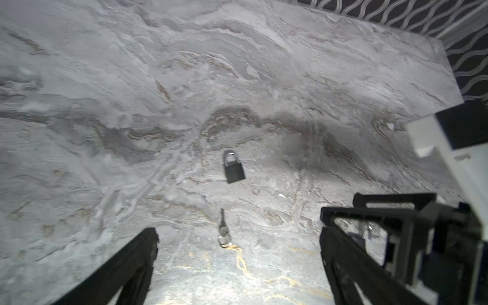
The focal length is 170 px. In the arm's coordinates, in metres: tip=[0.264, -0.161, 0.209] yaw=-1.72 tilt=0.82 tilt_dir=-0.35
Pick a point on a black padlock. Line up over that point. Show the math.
Black padlock: pixel (232, 167)
Where the gripper would land: (213, 218)
Offset right in the picture: about 0.029 m
Offset up in the picture: about 0.076 m
Picture right, in the arm's axes = (cos(yaw), sin(yaw)) = (cos(-1.72), sin(-1.72)) = (-0.149, -0.989)
Picture up, in the arm's axes = (-sin(yaw), cos(yaw)) = (0.989, -0.149)
Move = offset right * picture right + offset up * picture up = 0.029 * (-0.149, -0.989) + 0.076 * (0.989, -0.149) = (0.071, -0.040) m
Goal = tip + move = (0.264, -0.161) + (0.071, -0.040) = (0.335, -0.201) m
Distance to move = sqrt(0.071^2 + (-0.040)^2) = 0.081 m
Lined up already (within 0.02 m)? 0.081 >= 0.02, so no
